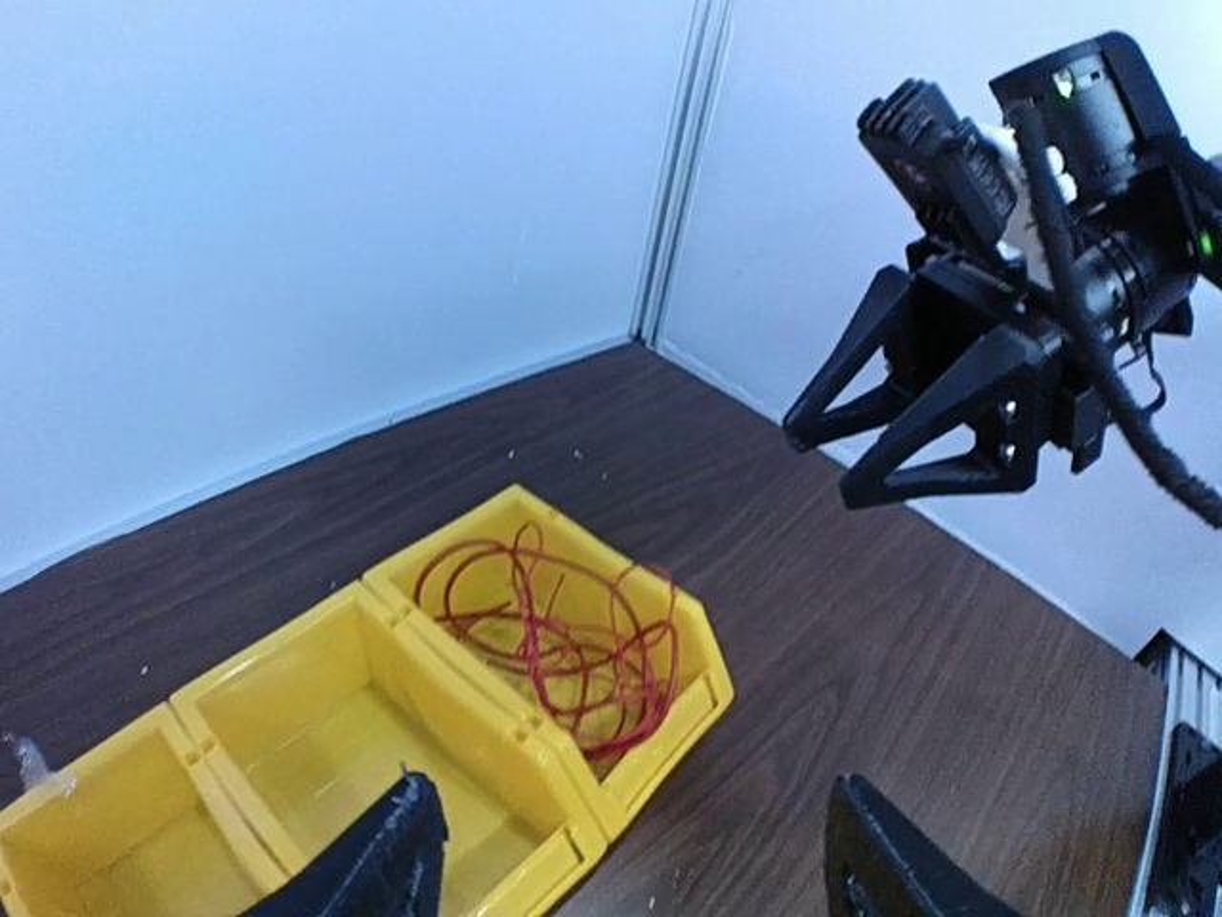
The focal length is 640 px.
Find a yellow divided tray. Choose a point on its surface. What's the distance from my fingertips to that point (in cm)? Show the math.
Where the fingertips would meet: at (634, 811), depth ≈ 9.3 cm
Yellow divided tray: at (617, 793), depth ≈ 28.6 cm
Ahead = object depth - fingertip depth = 28.6 - 9.3 = 19.3 cm
Right of the fingertips ≈ -0.6 cm
Down from the fingertips ≈ 10.0 cm
Distance = √(ahead² + right² + down²) = √(19.3² + (-0.6)² + 10.0²) = 21.7 cm
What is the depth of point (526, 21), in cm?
45.4
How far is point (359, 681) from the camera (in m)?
0.34
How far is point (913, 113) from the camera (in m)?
0.15
